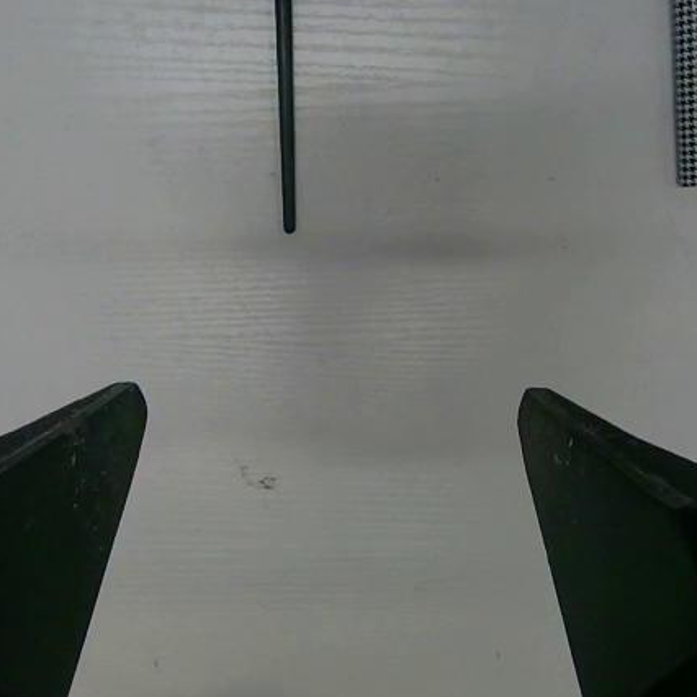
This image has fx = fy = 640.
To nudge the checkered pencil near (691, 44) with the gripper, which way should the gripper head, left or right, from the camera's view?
Right.
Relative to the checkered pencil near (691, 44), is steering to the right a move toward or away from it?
Toward.
